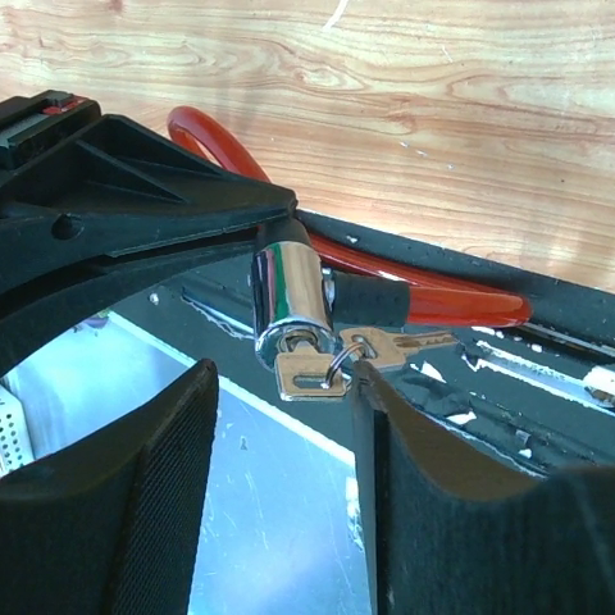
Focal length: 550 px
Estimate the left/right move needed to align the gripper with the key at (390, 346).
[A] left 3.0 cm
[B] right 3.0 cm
[B]
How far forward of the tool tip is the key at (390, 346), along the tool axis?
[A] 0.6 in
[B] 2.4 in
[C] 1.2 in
[A]
